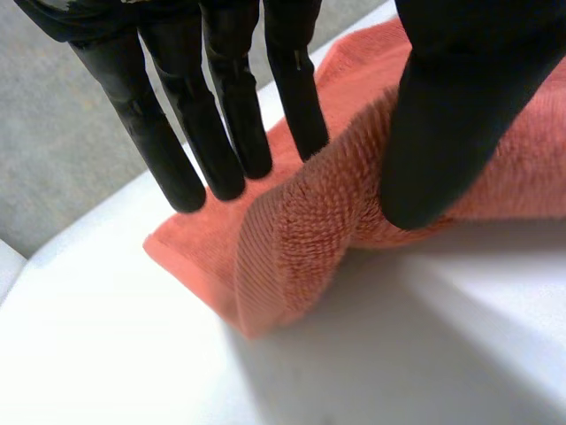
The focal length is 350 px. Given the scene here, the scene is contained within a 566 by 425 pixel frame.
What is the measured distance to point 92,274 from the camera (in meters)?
0.380

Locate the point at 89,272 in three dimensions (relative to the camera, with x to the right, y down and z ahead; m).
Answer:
(-0.221, 0.065, 0.393)

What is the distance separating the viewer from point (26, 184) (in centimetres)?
57.5

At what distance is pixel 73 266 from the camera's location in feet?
1.441

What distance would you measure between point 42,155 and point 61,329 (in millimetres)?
389

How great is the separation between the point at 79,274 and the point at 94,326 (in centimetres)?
15.1

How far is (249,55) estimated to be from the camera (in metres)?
0.637

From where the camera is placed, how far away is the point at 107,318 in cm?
27.7

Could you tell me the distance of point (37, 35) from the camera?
20.34 inches

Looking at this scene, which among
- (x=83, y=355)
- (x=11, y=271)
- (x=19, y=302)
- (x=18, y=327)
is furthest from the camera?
(x=11, y=271)

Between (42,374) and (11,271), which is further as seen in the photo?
(11,271)

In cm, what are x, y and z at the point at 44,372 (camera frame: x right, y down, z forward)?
(-18.2, 11.9, 26.2)

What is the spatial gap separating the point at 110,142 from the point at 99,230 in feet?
0.585

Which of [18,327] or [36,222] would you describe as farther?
[36,222]

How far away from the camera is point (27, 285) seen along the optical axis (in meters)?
0.477

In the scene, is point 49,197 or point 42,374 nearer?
point 42,374

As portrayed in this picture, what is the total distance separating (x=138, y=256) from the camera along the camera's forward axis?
13.98 inches

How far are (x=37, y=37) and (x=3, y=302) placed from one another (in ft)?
1.278

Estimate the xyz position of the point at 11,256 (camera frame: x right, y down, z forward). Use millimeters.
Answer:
(-447, 67, 564)

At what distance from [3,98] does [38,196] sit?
0.518ft

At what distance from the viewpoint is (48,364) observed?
26.7 centimetres

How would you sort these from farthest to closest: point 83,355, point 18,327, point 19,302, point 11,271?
point 11,271 → point 19,302 → point 18,327 → point 83,355

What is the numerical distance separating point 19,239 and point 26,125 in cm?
19.8
